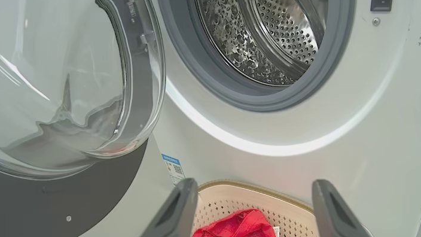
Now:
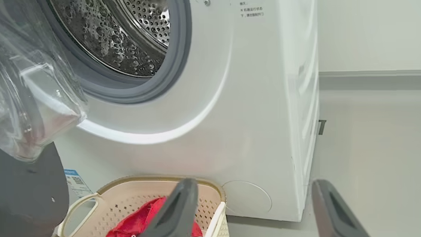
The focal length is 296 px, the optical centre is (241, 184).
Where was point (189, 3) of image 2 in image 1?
[353, 19]
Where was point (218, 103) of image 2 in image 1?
[352, 132]
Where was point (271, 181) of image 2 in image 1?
[384, 225]
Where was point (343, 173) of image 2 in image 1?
out of view
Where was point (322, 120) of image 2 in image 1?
out of view
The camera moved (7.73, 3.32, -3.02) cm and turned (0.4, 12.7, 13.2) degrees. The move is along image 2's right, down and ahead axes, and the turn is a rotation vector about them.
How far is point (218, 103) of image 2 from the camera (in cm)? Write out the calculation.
Same point in image 1: (352, 132)
Lens distortion: small
Corrected for the turn = (352, 132) rotated by (-0.4, -12.7, -13.2) degrees = (269, 121)
Shift in x = 269 - 218 = 51 px
Pixels from centre = 269 - 241 = 28 px
Depth = (focal length · move right - pixels from centre · move ahead) / shift = (296 · 7.73 - 28 · (-3.02)) / 51 = (2288.08 - (-84.56)) / 51 = 2372.64 / 51 = 46.5 cm
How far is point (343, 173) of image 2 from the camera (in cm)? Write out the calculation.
Same point in image 1: out of view, so can't triangulate
Estimated depth ≈ 74.1 cm
